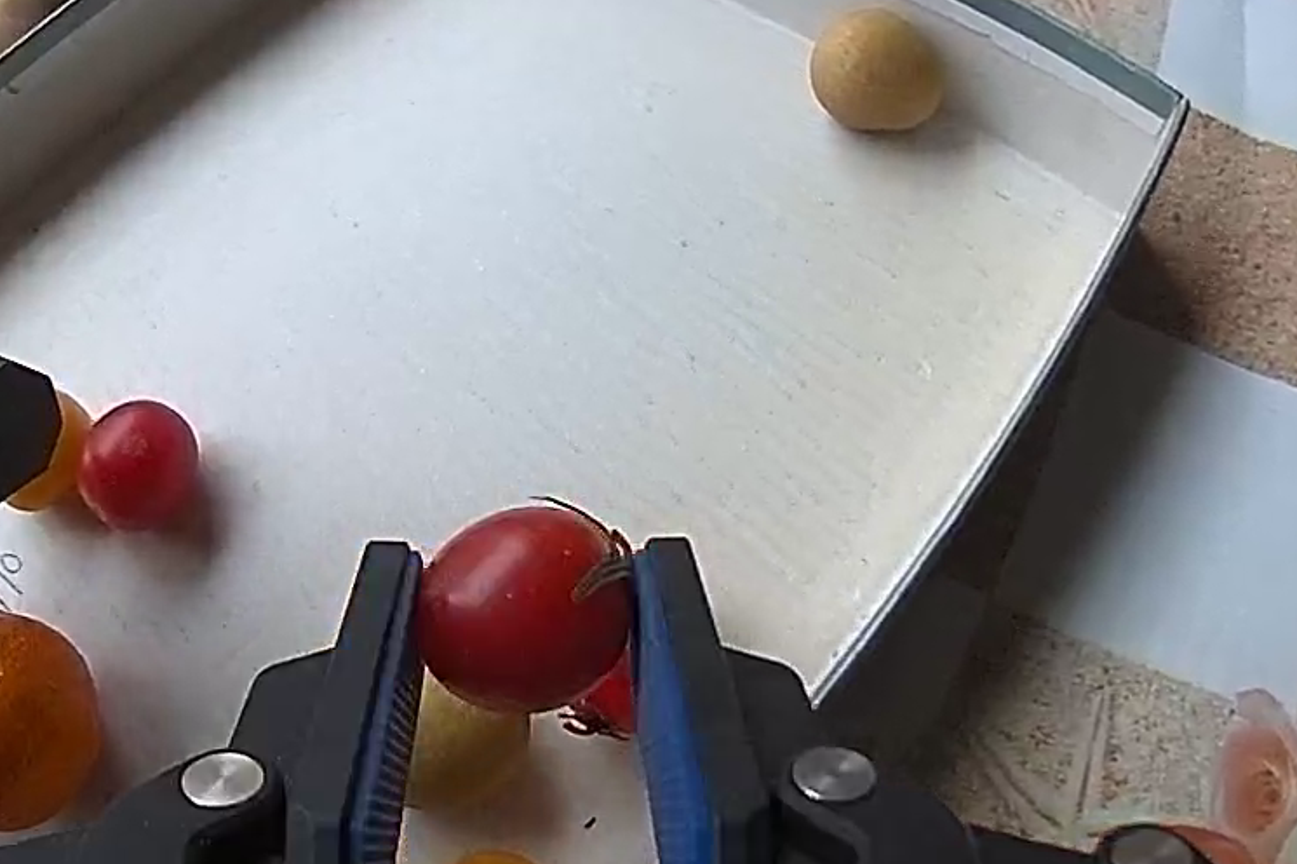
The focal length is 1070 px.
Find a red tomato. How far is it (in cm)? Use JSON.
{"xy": [526, 608], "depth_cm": 10.6}
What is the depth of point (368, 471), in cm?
18.8
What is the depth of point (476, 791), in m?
0.144
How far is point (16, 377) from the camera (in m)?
0.139
